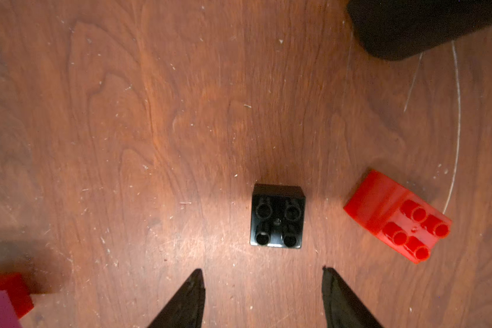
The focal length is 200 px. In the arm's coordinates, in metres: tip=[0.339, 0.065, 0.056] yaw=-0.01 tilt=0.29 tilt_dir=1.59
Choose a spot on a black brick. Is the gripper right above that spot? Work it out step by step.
Black brick: at (277, 219)
Where the gripper would land: (267, 247)
Gap right in the picture ≈ 0.006 m
Gap up in the picture ≈ 0.017 m
Picture right, in the arm's axes = (cos(yaw), sin(yaw)) = (cos(-0.01), sin(-0.01)) = (1.000, -0.010)
Picture up, in the arm's axes = (-sin(yaw), cos(yaw)) = (0.010, 1.000)
Move = gap right × picture right + gap up × picture up = 0.006 × (1.000, -0.010) + 0.017 × (0.010, 1.000) = (0.006, 0.017) m
Target = tip + move = (0.339, 0.065) + (0.006, 0.017) = (0.345, 0.082) m
Length of the move = √(0.006² + 0.017²) = 0.018 m
Lined up (within 0.02 m)? 0.018 < 0.02, so yes
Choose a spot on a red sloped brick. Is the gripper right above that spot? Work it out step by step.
Red sloped brick: at (395, 216)
Where the gripper would land: (267, 247)
Gap right in the picture ≈ 0.077 m
Gap up in the picture ≈ 0.019 m
Picture right, in the arm's axes = (cos(yaw), sin(yaw)) = (cos(-0.01), sin(-0.01)) = (1.000, -0.010)
Picture up, in the arm's axes = (-sin(yaw), cos(yaw)) = (0.010, 1.000)
Move = gap right × picture right + gap up × picture up = 0.077 × (1.000, -0.010) + 0.019 × (0.010, 1.000) = (0.077, 0.018) m
Target = tip + move = (0.339, 0.065) + (0.077, 0.018) = (0.416, 0.083) m
Length of the move = √(0.077² + 0.018²) = 0.079 m
Lined up (within 0.02 m)? 0.079 ≥ 0.02, so no
